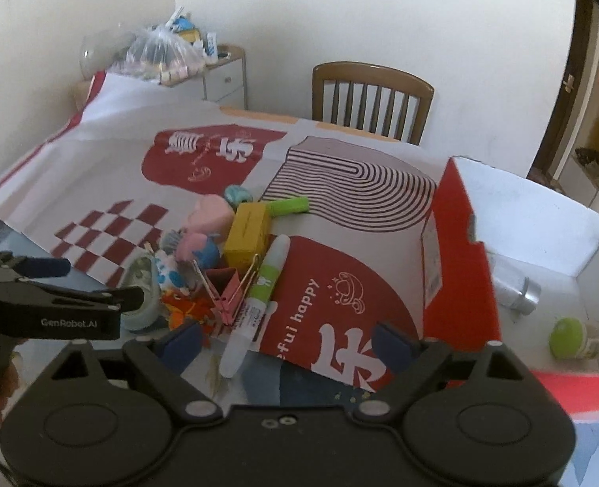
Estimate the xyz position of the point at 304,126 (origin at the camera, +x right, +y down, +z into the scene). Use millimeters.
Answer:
(11, -222, 527)

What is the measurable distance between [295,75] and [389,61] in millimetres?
385

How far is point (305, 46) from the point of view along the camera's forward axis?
0.972 meters

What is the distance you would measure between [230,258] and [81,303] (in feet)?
0.490

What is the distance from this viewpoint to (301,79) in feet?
3.546

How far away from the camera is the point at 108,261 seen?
0.279 meters

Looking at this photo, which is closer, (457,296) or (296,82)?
(457,296)

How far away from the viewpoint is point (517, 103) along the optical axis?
0.817 metres

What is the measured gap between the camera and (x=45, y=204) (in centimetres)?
35.7

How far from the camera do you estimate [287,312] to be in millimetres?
244

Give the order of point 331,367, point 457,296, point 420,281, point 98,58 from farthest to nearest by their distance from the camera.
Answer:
point 98,58
point 420,281
point 331,367
point 457,296

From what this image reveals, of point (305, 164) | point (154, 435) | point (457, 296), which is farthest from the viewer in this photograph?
point (305, 164)

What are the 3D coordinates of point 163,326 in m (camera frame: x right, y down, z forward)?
(-0.121, 0.073, 0.235)

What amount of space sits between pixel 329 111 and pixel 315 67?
0.198 metres

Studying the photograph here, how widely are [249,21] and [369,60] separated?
0.516 m

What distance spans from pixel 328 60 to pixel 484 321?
3.743 ft

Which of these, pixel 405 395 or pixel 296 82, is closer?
pixel 405 395

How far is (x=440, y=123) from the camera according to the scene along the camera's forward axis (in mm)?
1014

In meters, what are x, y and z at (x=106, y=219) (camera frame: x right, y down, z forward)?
(-0.255, -0.035, 0.330)

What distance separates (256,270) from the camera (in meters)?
0.262

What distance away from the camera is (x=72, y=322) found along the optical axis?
0.391 ft

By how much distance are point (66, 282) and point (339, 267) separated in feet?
1.009

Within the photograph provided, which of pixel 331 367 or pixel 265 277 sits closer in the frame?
pixel 331 367
